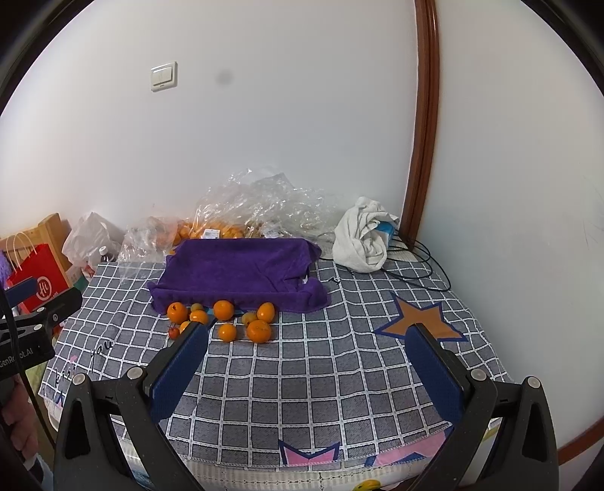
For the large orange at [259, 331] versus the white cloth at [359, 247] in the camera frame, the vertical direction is down.
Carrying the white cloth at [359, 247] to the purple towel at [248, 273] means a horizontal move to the left in the frame.
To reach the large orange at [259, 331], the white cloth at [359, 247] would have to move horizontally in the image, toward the left.
